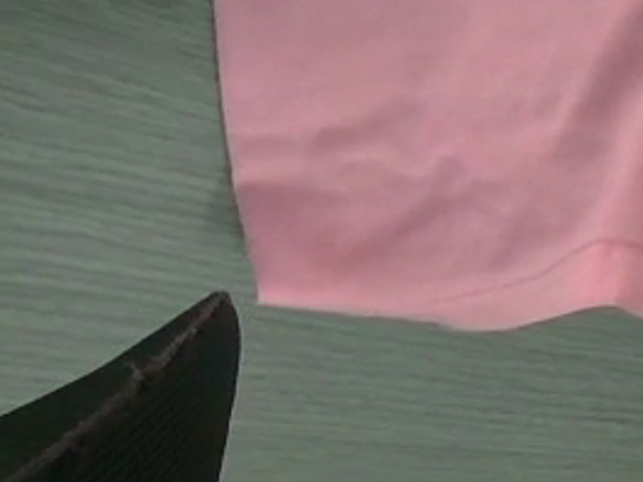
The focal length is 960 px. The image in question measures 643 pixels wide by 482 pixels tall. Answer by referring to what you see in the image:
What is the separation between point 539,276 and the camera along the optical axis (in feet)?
0.872

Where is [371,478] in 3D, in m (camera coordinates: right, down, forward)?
(0.016, 0.070, 0.289)

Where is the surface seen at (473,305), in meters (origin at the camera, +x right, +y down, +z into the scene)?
(0.043, 0.018, 0.265)

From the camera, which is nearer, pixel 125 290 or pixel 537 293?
pixel 125 290

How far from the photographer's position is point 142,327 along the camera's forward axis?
0.803ft

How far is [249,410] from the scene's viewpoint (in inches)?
10.45

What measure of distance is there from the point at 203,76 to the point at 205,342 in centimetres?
9.8

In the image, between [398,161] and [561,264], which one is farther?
[561,264]

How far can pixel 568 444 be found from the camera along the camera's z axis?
0.996 ft

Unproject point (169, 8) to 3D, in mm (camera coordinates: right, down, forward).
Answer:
(-31, -49, 208)

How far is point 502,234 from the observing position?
25.6 cm

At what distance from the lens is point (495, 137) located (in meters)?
0.241

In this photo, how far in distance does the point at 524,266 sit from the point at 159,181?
0.102 metres

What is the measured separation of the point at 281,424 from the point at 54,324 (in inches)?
2.66

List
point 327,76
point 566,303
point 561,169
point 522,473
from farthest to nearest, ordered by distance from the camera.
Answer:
point 522,473 → point 566,303 → point 561,169 → point 327,76

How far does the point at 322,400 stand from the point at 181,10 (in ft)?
0.378

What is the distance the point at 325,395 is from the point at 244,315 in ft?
0.121

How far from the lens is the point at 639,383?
0.298m

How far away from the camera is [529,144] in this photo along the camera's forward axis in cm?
24.4

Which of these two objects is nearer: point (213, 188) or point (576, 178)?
point (213, 188)

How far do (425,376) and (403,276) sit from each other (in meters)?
0.036

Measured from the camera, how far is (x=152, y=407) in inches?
4.34

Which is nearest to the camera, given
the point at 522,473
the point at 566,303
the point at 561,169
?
the point at 561,169
